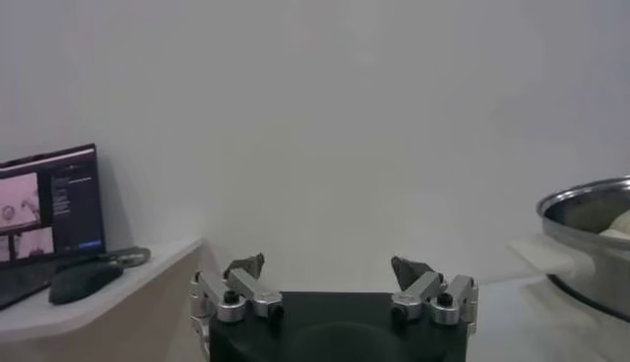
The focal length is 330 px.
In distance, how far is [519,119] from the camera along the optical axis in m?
0.643

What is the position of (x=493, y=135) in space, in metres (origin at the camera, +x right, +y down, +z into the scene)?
(0.360, -0.103, 0.652)

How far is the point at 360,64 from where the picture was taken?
672 mm

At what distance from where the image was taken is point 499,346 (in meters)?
0.478

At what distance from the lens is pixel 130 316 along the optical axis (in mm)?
808

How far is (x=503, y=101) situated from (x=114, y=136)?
0.859 m

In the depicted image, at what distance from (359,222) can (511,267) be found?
1.080 ft

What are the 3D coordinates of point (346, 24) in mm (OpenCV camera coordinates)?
(66, -335, 668)

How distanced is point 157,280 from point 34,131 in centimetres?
47.3

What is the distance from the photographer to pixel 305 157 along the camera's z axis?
0.706 m

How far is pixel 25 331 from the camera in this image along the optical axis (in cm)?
40.9

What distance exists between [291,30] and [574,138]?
23.93 inches

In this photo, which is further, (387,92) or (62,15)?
(62,15)

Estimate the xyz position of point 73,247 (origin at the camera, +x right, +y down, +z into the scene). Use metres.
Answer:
(-0.544, 0.137, 0.724)

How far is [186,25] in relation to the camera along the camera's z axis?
27.94 inches

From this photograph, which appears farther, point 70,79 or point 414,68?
point 70,79

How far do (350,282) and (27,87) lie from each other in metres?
0.897

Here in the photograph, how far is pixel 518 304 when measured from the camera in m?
0.572

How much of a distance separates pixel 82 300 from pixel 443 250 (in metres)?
0.652

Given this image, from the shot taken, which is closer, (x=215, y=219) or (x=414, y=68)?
(x=414, y=68)

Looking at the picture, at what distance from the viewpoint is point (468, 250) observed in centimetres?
68.4
